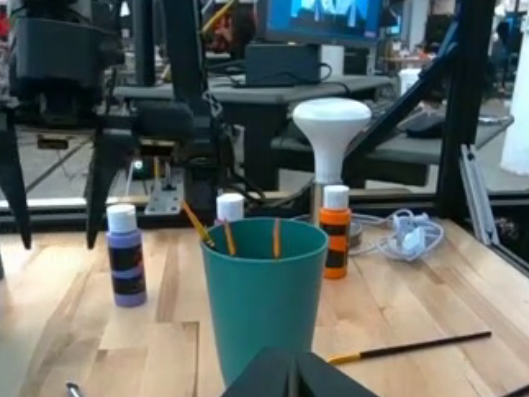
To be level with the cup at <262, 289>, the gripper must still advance 8.6 inches.
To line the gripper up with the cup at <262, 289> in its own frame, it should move 0.1 inches right and 2.6 inches down.
